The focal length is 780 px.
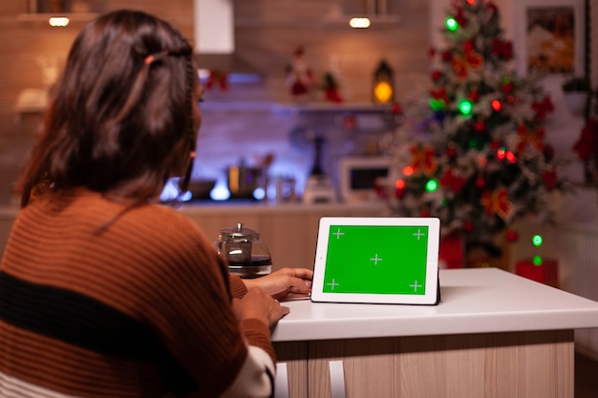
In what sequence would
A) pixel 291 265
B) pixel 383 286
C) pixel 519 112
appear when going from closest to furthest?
pixel 383 286
pixel 519 112
pixel 291 265

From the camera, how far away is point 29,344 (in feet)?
3.53

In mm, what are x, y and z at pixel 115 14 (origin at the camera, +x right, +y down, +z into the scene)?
(-260, -260, 1100)

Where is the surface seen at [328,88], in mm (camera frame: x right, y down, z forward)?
(204, -774, 5438)

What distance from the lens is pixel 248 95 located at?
5.53m

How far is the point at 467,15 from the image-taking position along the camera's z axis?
4508 mm

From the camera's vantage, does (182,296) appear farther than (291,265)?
No

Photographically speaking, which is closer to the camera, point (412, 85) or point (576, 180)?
point (576, 180)

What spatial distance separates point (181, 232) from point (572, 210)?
3848 mm

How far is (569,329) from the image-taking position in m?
1.55

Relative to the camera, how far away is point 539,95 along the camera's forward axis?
443cm

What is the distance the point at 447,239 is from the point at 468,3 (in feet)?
4.52

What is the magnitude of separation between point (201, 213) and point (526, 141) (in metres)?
2.04

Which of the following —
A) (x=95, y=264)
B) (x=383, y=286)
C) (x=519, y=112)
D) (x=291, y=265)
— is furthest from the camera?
(x=291, y=265)

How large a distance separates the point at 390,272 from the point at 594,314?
1.32 feet

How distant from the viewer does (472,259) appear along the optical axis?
4484 millimetres

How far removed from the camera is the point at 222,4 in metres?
5.11

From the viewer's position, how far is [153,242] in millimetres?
1032

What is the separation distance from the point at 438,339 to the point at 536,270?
2.82m

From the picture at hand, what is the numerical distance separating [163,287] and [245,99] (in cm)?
457

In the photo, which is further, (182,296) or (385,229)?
(385,229)

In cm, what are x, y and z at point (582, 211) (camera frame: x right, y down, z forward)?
(160, 7, 439)

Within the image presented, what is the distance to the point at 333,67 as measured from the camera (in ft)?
18.3
